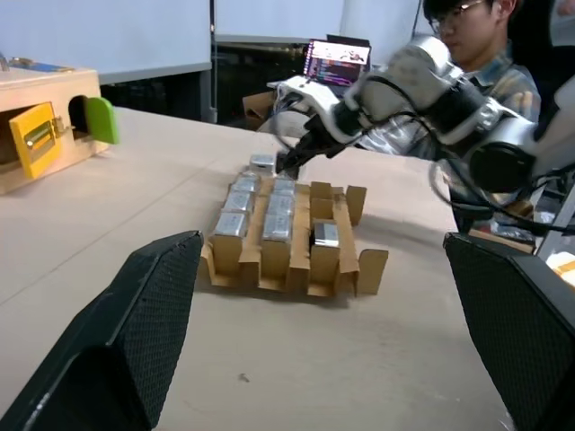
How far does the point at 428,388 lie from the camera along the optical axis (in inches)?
9.94

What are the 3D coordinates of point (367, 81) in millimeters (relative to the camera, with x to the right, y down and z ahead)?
(88, -152, 389)

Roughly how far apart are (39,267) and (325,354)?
278 mm

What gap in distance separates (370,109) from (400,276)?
18.7cm

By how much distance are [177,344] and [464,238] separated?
0.08m

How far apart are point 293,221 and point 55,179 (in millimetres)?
371

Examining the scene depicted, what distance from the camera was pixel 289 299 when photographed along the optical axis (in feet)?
1.06

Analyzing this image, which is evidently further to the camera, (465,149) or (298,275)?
(465,149)

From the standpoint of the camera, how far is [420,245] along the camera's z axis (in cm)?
42.2

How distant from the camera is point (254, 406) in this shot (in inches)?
9.09

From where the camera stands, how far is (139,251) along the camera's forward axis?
0.08m

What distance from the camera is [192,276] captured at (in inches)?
3.76

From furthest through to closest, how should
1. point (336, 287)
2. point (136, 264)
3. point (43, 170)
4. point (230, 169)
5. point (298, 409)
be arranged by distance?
point (230, 169) → point (43, 170) → point (336, 287) → point (298, 409) → point (136, 264)

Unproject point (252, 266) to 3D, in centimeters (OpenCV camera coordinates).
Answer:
(-3.0, 4.1, 30.6)

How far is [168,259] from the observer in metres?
0.08

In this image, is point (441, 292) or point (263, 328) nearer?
point (263, 328)

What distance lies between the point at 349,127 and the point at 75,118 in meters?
0.43

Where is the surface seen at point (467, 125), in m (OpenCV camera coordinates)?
(0.183, -0.095, 0.356)

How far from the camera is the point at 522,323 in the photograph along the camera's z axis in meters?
0.07

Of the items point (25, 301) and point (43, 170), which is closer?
point (25, 301)

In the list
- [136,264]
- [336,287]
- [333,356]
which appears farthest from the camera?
[336,287]

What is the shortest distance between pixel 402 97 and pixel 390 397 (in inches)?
11.33

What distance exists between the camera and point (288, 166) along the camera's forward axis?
1.621ft
